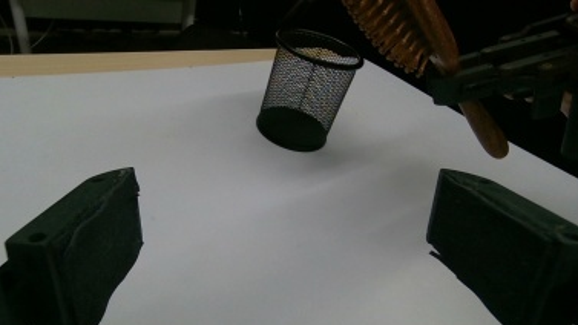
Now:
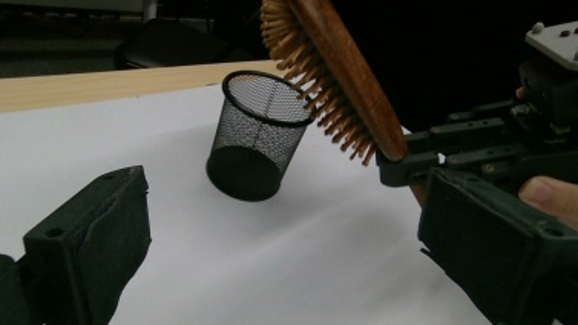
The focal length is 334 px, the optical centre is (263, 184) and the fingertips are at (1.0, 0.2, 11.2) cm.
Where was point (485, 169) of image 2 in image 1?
[542, 67]
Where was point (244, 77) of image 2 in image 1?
[295, 33]
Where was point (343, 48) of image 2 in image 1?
out of view
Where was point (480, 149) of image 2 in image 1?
[535, 55]
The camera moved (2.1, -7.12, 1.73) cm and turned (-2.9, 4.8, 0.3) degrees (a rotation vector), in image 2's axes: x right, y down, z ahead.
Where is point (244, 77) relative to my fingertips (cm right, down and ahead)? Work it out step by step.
Match in image 1: (295, 33)
Lens distortion: small
Corrected for the turn = (295, 33) rotated by (2.9, -4.8, -0.3) degrees = (267, 13)
Parallax in y = 13 − 77 = -64 px
Pixels from centre = 13 − 184 = -171 px
Depth = (focal length × move down − pixels from centre × move ahead) / parallax = (334 × (-7.12) − (-171) × 1.73) / (-64) = (-2378.08 − (-295.83)) / (-64) = -2082.25 / (-64) = 32.5 cm
Right of the camera = (x − centre x) × depth / focal length = (244 − 263) × 32.5 / 334 = -1.8 cm
Down from the camera = (y − centre y) × depth / focal length = (77 − 184) × 32.5 / 334 = -10.4 cm
From the fingertips = (right, down, depth) − fingertips = (-1.8, -10.4, 32.5) − (1.0, 0.2, 11.2) = (-2.8, -10.6, 21.3) cm
Is that point where the fingertips would close? no
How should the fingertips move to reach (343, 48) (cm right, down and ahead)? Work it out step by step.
Match in image 1: out of view, so can't triangulate
Estimated depth ≈ 18.0 cm
Right of the camera = (x − centre x) × depth / focal length = (343 − 263) × 18.0 / 334 = 4.3 cm
Down from the camera = (y − centre y) × depth / focal length = (48 − 184) × 18.0 / 334 = -7.3 cm
From the fingertips = (right, down, depth) − fingertips = (4.3, -7.3, 18.0) − (1.0, 0.2, 11.2) = (3.3, -7.5, 6.8) cm
Is that point where the fingertips would close? no
